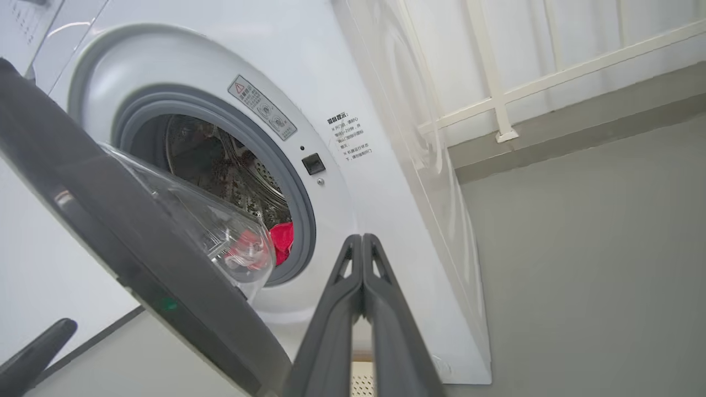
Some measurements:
| the washing machine at (x=353, y=83) vs point (x=210, y=165) nearer camera | the washing machine at (x=353, y=83) |
| depth at the white railing at (x=496, y=98) | 86.1 centimeters |
| which farther point (x=112, y=21) vs point (x=513, y=210) | point (x=513, y=210) |
| depth of point (x=509, y=176) | 85.2 centimeters |
| point (x=400, y=259) observed depth | 31.7 centimeters |
